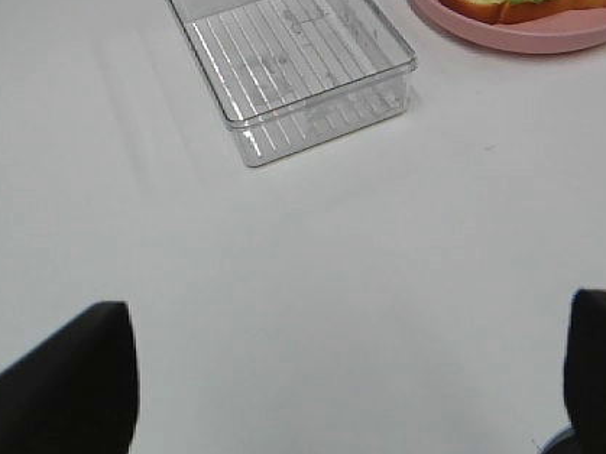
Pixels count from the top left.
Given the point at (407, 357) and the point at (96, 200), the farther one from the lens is the point at (96, 200).
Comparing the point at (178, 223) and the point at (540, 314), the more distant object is the point at (178, 223).
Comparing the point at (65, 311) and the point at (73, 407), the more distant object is the point at (65, 311).
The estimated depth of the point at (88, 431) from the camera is 4.1 inches.
